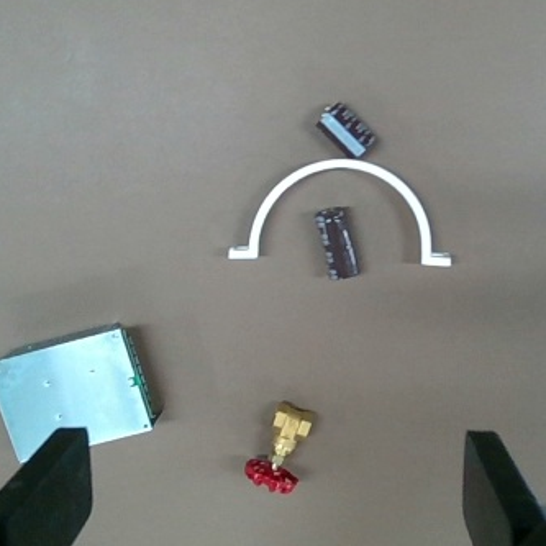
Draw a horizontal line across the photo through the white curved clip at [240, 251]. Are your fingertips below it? Yes.
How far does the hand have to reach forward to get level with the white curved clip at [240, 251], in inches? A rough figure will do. 16 in.
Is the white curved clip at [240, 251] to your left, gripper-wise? Yes.
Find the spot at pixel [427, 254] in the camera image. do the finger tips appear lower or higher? Lower.
